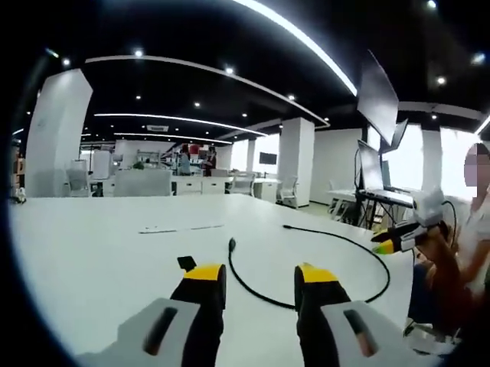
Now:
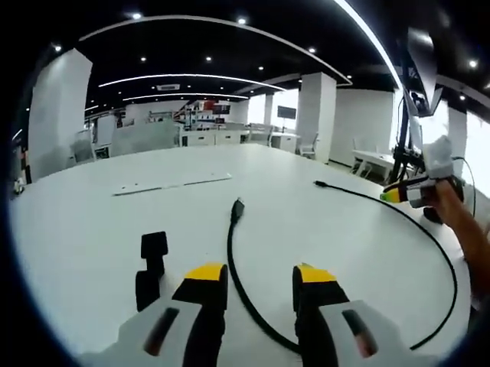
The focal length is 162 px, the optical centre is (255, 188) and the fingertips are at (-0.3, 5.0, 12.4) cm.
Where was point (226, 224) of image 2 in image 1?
[225, 254]
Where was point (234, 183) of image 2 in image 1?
[226, 230]
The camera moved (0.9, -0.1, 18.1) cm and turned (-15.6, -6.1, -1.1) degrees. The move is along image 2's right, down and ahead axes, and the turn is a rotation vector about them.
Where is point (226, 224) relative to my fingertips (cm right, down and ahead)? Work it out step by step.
Match in image 1: (225, 254)
Lens distortion: too large to triangulate
Estimated depth ≈ 21.9 cm
Right of the camera ≈ -4.1 cm
Down from the camera ≈ 5.0 cm
From the fingertips = (right, down, depth) - fingertips = (-4.1, 5.0, 21.9) - (-0.3, 5.0, 12.4) = (-3.8, 0.0, 9.5) cm
Between the fingers? no
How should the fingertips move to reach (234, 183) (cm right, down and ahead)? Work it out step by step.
Match in image 1: (226, 230)
Lens distortion: too large to triangulate
Estimated depth ≈ 36.3 cm
Right of the camera ≈ -4.8 cm
Down from the camera ≈ -1.0 cm
From the fingertips = (right, down, depth) - fingertips = (-4.8, -1.0, 36.3) - (-0.3, 5.0, 12.4) = (-4.5, -6.0, 23.9) cm
Between the fingers? no
